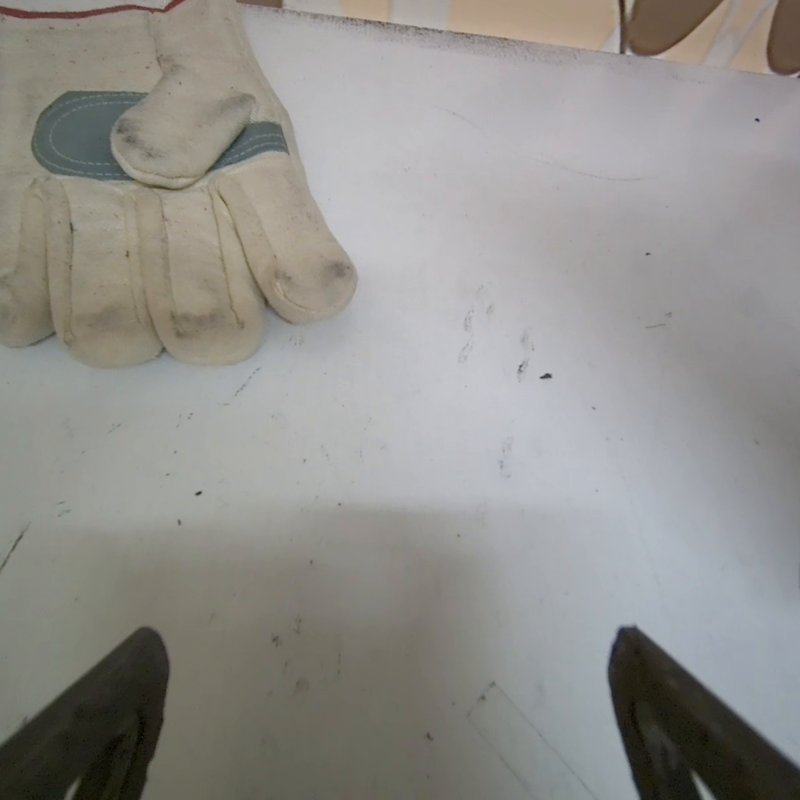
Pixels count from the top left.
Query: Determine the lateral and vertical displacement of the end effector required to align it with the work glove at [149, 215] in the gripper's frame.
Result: 10 cm to the left, then 7 cm up.
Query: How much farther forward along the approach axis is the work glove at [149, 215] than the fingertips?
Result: Approximately 13 cm.
